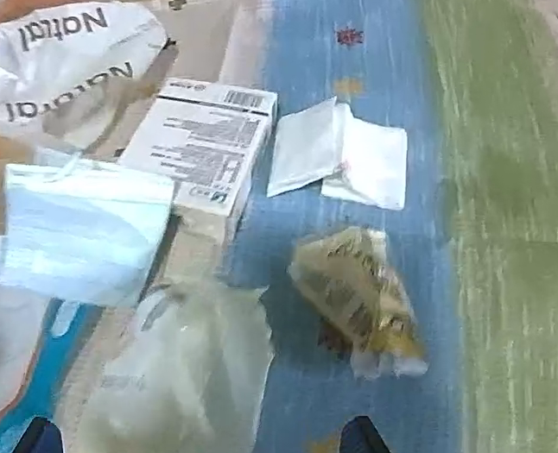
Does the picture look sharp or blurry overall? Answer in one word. Blurry
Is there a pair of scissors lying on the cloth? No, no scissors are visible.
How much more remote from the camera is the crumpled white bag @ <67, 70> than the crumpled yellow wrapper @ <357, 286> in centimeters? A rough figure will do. 9
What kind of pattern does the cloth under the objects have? It has broad bands of colour, including blue and green, with small scattered motifs.
